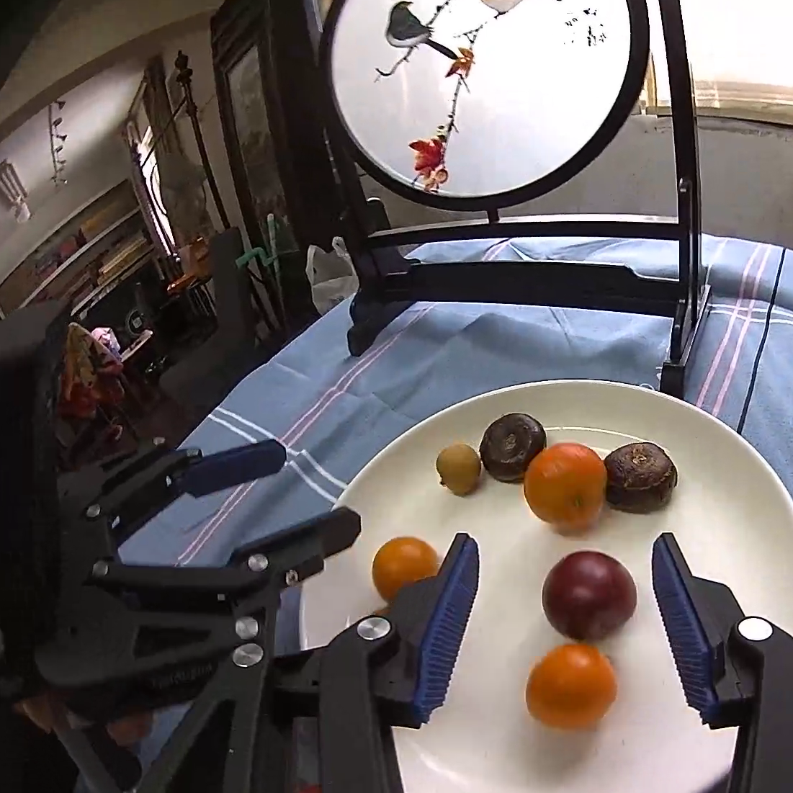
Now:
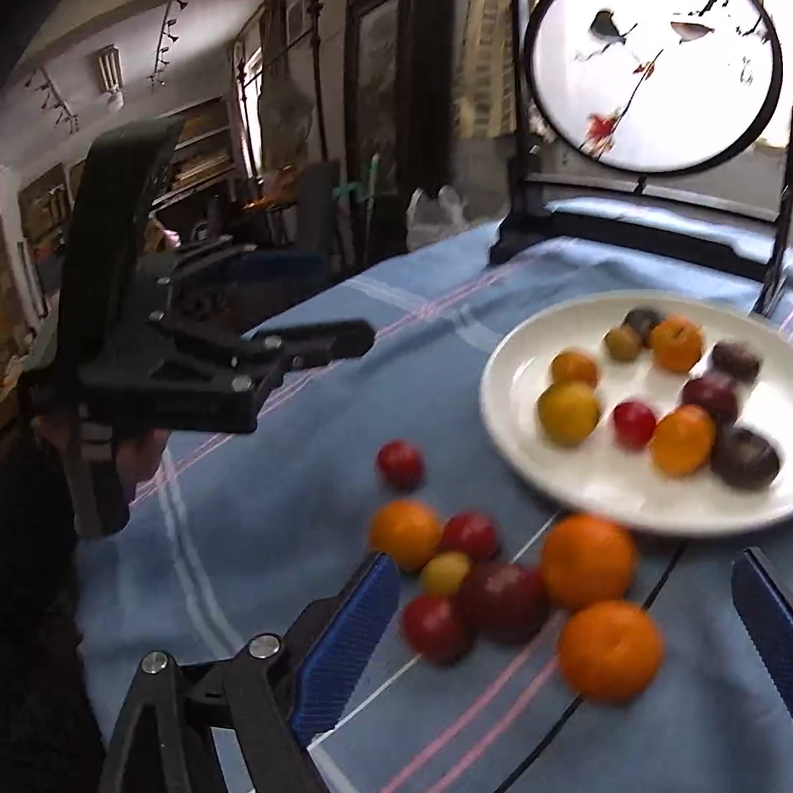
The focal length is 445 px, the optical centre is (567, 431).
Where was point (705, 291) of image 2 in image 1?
[603, 336]
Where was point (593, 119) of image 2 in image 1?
[417, 147]
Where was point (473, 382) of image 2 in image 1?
hidden
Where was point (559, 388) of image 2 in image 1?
hidden
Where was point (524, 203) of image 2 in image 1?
[375, 266]
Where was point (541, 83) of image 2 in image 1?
[348, 119]
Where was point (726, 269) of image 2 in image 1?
[627, 296]
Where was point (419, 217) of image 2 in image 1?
[319, 273]
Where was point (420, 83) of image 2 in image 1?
[294, 130]
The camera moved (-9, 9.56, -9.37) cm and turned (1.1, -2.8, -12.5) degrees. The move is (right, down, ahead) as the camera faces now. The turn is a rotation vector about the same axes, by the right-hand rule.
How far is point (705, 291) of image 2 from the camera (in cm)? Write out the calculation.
In image 1: (603, 336)
Lens distortion: too large to triangulate
Estimated depth ≈ 47.9 cm
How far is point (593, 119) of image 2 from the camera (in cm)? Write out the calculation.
In image 1: (417, 147)
Lens distortion: too large to triangulate
Estimated depth ≈ 41.9 cm
